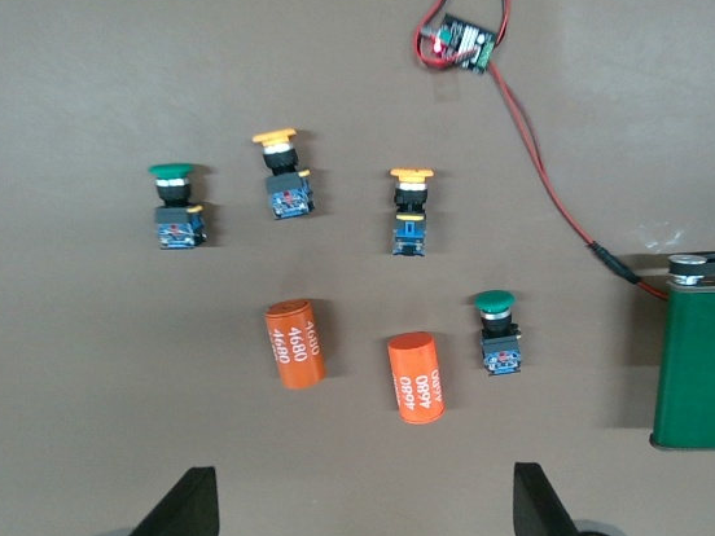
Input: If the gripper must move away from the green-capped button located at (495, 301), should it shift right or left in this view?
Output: left
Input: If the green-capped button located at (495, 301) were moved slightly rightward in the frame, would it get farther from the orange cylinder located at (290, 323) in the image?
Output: yes
